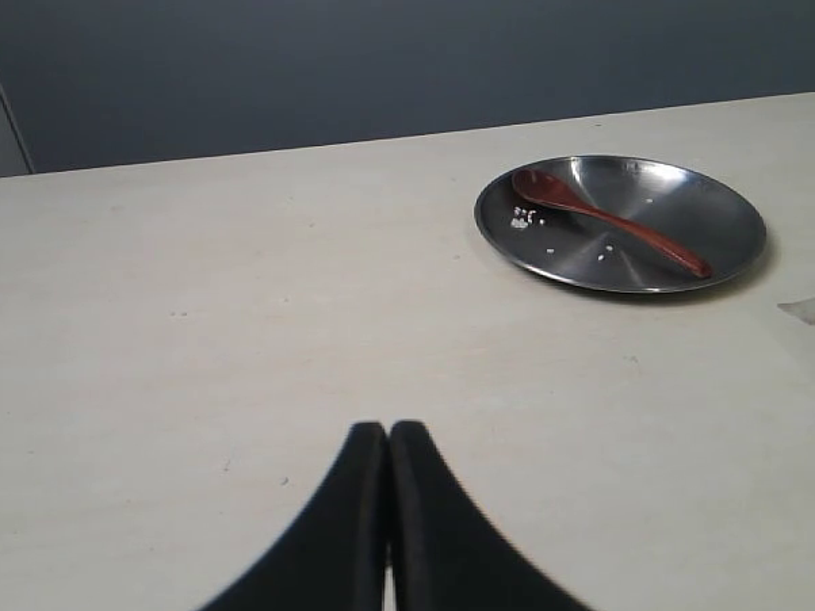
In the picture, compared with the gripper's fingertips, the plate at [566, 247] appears higher.
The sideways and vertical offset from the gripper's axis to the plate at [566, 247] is 13.1 cm to the right and 6.2 cm down.
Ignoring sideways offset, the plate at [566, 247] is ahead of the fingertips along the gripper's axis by 35.4 cm.
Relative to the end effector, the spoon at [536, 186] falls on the right.
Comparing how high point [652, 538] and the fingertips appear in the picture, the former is lower.
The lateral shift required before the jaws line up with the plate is 13.1 cm to the right.
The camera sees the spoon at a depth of 52.8 cm.
